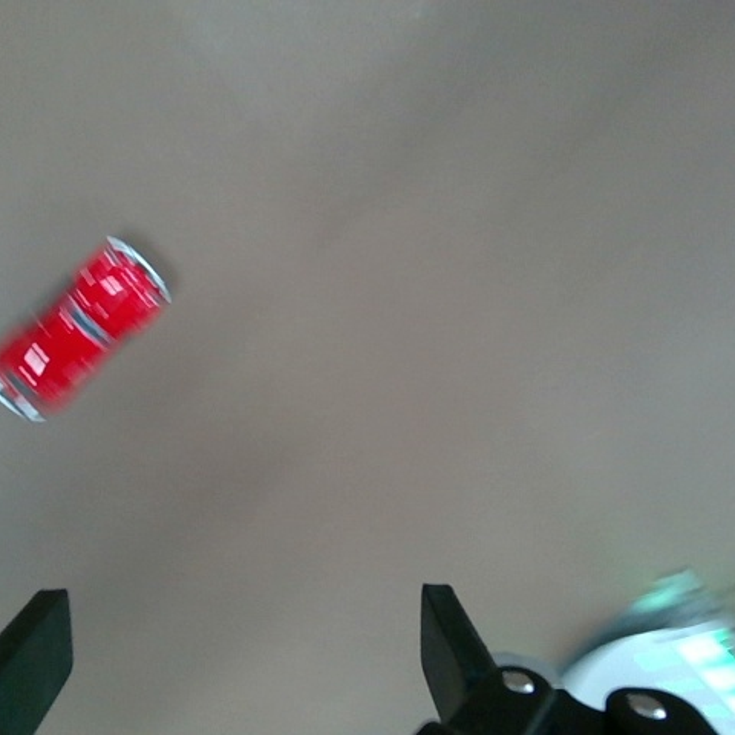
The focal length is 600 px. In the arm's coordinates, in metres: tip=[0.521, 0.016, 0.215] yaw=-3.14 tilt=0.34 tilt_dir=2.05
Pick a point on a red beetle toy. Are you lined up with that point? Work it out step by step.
Red beetle toy: at (39, 368)
Where the gripper would land: (210, 344)
Offset right in the image ≈ -0.096 m
Offset up in the image ≈ -0.001 m
Image right, in the arm's axes = (cos(yaw), sin(yaw)) = (cos(-3.14), sin(-3.14)) = (-1.000, -0.002)
Image up, in the arm's axes = (-sin(yaw), cos(yaw)) = (0.002, -1.000)
Move = offset right × image right + offset up × image up = -0.096 × (-1.000, -0.002) + (-0.001) × (0.002, -1.000) = (0.096, 0.001) m
Target = tip + move = (0.521, 0.016) + (0.096, 0.001) = (0.617, 0.017) m
Distance to move = √(0.096² + 0.001²) = 0.096 m
Lined up (within 0.02 m)? 0.096 ≥ 0.02, so no
